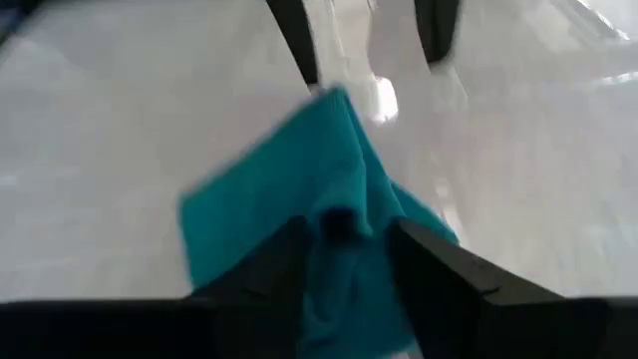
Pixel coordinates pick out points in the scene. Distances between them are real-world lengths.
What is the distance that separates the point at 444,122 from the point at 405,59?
0.058 meters

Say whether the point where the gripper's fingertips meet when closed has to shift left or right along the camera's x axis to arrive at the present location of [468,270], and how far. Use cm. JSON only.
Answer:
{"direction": "right", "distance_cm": 2.1}

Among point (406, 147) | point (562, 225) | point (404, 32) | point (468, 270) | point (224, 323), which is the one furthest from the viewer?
point (404, 32)

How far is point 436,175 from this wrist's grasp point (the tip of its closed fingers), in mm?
52

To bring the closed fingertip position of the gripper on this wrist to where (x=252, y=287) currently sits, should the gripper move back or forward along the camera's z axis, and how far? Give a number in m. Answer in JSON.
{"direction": "back", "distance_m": 0.049}

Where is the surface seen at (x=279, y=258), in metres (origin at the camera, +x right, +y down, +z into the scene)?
(-0.009, 0.018, 0.074)

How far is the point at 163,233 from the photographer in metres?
0.141

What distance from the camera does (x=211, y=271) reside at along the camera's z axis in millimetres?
119

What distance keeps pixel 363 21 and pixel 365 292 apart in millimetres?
191

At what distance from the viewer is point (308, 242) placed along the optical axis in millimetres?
94

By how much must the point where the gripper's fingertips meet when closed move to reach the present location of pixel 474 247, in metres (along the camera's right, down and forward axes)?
(0.045, 0.005, 0.006)

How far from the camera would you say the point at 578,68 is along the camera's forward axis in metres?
0.161

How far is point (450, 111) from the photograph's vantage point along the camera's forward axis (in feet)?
0.517

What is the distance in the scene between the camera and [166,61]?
0.769 feet

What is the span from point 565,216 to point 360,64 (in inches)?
5.20

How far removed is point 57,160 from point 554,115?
260 mm

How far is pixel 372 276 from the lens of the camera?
0.336 feet

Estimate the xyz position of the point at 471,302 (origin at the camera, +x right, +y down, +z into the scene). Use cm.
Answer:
(2.9, 2.3, 6.1)

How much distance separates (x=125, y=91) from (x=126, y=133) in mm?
48

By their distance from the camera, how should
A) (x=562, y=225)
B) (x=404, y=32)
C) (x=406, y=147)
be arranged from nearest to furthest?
(x=562, y=225)
(x=406, y=147)
(x=404, y=32)

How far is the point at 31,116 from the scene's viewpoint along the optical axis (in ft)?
0.714

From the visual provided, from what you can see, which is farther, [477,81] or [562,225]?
[477,81]

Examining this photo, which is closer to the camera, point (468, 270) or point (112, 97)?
point (468, 270)

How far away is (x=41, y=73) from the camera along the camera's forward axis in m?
0.254

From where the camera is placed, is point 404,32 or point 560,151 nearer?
point 560,151

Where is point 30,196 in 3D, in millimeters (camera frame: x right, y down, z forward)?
(-151, 8, 169)
